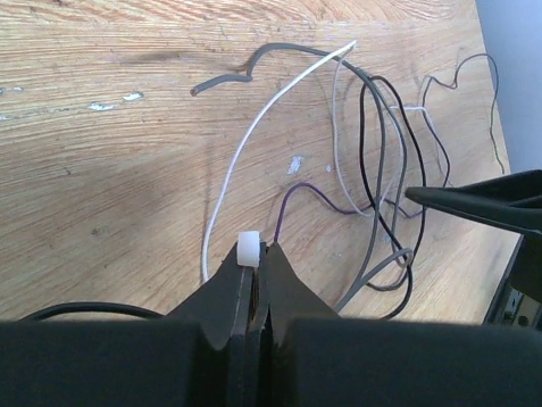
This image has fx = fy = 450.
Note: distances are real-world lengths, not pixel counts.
So how far is the spot at column 282, row 198 from the spot at column 140, row 282? A rough figure will do. about 0.10 meters
the depth at the spot at column 190, row 304? A rough figure will do. about 0.09 meters
Find out if the spot at column 217, row 235 is farther than 0.3 meters from the camera
Reply YES or NO. NO
How much further from the lens than the spot at column 140, row 282 is the spot at column 282, row 198? A rough figure will do. about 0.07 meters
is the spot at column 181, row 75 further away than 0.1 meters from cam
Reply YES or NO. YES
between the spot at column 389, row 26 and the spot at column 63, row 159 which is further from camera the spot at column 389, row 26
What's the as-the-crow-flies distance from the spot at column 389, row 26 to the spot at column 190, row 304? A rough figure will do. about 0.35 meters
